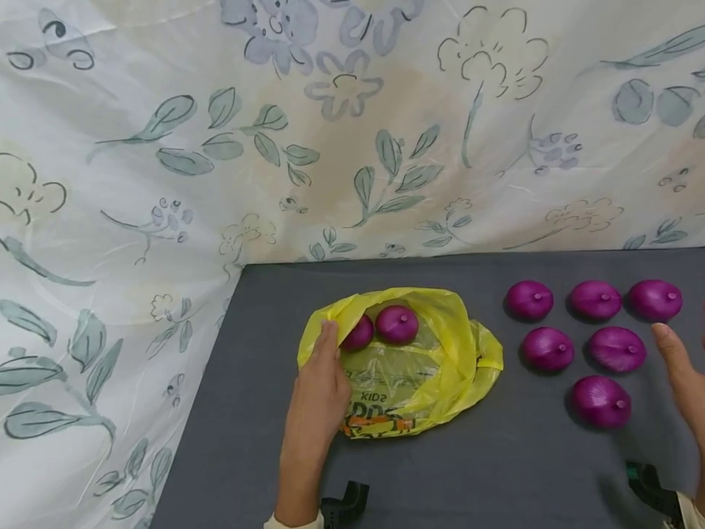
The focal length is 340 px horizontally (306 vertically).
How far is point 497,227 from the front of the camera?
612mm

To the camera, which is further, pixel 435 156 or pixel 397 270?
pixel 397 270

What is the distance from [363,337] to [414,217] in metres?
0.248

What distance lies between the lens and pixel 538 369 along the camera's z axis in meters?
0.504

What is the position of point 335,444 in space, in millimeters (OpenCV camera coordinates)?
(-25, 303, 526)

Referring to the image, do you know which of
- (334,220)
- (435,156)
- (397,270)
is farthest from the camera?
(397,270)

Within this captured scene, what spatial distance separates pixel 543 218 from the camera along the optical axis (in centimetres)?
58.0

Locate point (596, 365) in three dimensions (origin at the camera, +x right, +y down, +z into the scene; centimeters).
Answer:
(37.6, 17.3, 50.1)

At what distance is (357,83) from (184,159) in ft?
0.778

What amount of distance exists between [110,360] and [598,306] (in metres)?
0.704

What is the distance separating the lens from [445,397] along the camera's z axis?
50.4 centimetres

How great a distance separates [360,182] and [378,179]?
32mm

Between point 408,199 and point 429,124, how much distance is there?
137 millimetres

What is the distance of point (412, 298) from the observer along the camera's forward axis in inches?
25.02

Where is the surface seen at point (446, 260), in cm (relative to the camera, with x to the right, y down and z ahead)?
(19.8, -0.9, 71.4)

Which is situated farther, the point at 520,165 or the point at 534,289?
the point at 534,289

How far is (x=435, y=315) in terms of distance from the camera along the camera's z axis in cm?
61.5

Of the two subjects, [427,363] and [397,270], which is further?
[397,270]

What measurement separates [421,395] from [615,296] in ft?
1.207

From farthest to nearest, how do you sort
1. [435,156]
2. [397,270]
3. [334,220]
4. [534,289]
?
[397,270] > [334,220] > [534,289] > [435,156]

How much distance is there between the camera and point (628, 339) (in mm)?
472

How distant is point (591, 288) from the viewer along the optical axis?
1.812 ft

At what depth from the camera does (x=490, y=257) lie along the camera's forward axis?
2.265 feet
